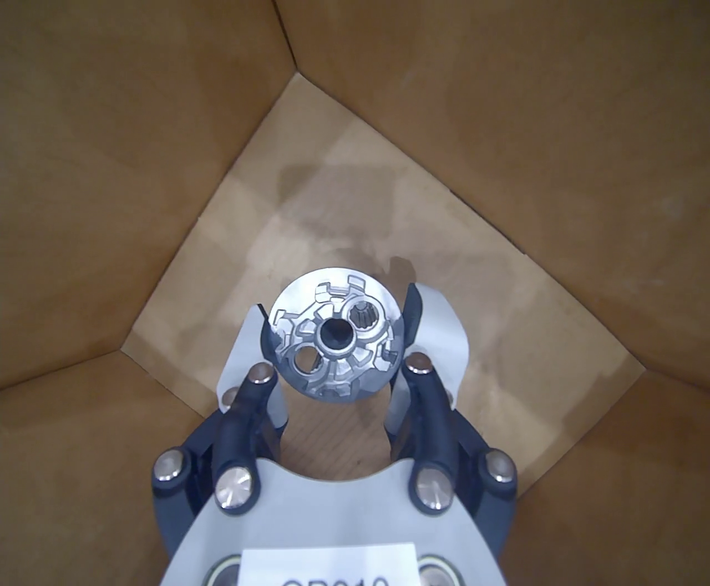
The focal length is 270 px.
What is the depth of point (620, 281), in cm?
11.3
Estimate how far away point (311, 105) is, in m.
0.156
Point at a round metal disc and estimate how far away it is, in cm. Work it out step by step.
Position in the image: (336, 316)
Edge pixels: (336, 268), (336, 402)
Apparent span = 402 - 268 = 134 px
Actual span ≈ 5.2 cm
Distance = focal length × actual span / apparent span = 270 × 5.2 / 134 = 10.5 cm
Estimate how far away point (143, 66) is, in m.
0.080
